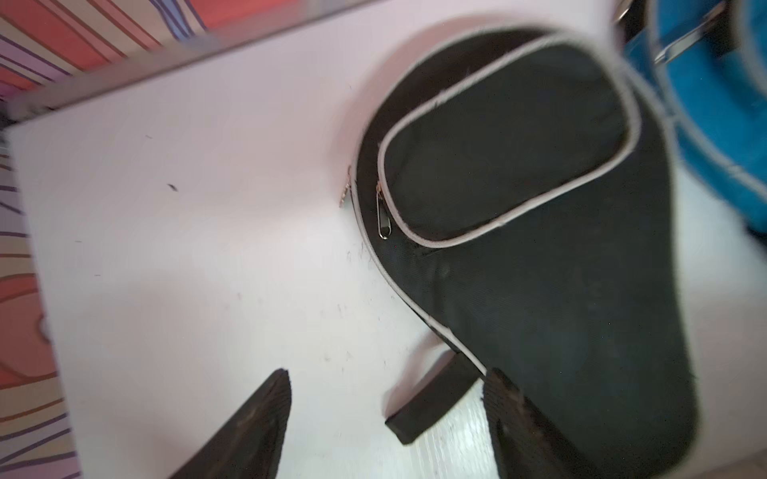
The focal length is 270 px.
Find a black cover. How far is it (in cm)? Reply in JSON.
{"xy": [555, 296], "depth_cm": 17.2}
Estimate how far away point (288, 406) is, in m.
0.10
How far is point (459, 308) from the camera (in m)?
0.18
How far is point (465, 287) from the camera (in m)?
0.18
